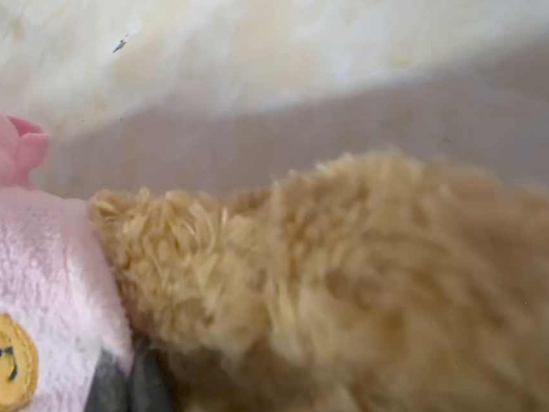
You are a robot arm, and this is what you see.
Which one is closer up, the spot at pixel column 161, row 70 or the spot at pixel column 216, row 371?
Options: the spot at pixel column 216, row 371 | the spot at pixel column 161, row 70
the spot at pixel column 216, row 371
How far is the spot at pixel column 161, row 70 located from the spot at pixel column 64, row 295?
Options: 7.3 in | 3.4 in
7.3 in
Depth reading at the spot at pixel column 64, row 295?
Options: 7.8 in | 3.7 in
3.7 in
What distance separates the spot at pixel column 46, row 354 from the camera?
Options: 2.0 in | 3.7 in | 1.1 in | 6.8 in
3.7 in
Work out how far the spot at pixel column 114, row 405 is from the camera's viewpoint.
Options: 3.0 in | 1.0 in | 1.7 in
3.0 in
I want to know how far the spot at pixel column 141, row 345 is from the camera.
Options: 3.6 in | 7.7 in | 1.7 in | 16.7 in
3.6 in
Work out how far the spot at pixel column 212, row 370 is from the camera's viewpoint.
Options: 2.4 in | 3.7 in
3.7 in
